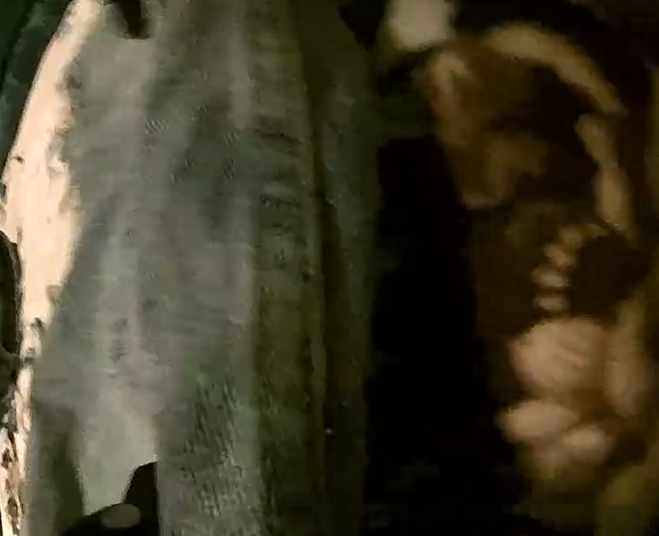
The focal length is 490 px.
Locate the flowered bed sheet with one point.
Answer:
[635,246]

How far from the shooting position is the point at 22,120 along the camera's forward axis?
23.67 inches

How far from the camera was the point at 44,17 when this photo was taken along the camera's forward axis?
521 millimetres

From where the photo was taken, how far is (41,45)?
0.546 metres

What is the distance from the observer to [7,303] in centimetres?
44.3

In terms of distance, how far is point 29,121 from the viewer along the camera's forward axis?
53.8 centimetres

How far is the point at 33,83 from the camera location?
1.902ft

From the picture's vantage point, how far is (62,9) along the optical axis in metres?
0.516

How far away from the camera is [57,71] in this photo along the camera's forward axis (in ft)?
1.506
